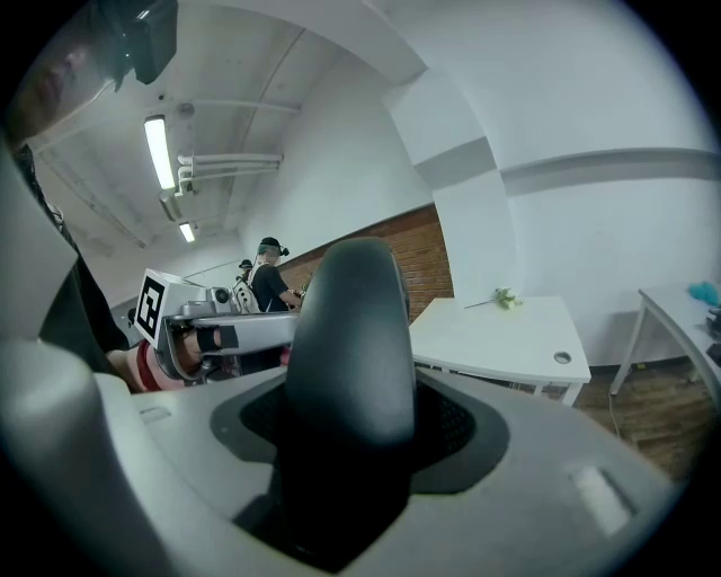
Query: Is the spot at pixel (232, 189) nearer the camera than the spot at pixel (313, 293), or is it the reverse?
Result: spot at pixel (313, 293)
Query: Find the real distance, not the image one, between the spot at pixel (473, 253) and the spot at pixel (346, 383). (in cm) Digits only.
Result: 110.2
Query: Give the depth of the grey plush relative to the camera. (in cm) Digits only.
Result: Grey plush not found.
